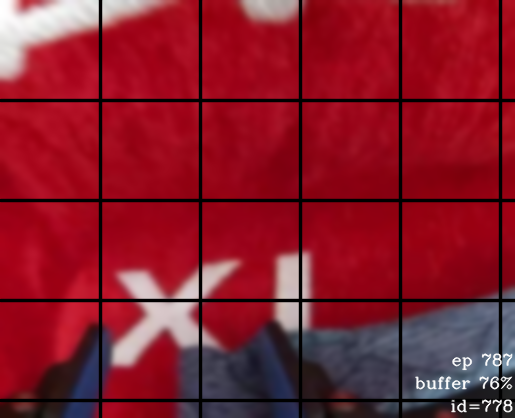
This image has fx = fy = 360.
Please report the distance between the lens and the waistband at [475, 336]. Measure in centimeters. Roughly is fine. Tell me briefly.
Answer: Around 11 centimeters.
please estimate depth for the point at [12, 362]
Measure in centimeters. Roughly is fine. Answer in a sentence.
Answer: The point at [12, 362] sits about 14 centimeters away.
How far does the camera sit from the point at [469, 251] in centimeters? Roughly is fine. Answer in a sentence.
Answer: The camera is 16 centimeters from the point at [469, 251].
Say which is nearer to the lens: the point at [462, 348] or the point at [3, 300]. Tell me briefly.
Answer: Looks like the point at [462, 348].
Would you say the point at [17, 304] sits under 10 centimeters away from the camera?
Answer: no
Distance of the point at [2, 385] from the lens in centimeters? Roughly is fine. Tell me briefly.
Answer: About 14 centimeters.
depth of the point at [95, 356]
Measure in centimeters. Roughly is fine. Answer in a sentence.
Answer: Its depth is about 9 centimeters.
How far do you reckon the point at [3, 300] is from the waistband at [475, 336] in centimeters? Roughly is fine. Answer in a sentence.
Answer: It's about 22 centimeters.
